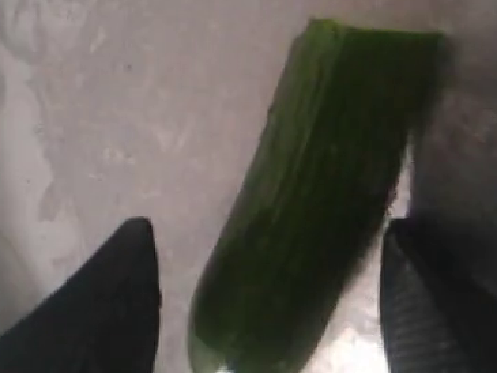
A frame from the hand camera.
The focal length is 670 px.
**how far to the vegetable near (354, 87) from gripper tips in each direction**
I'd say 1 cm right, 3 cm up and 0 cm forward.

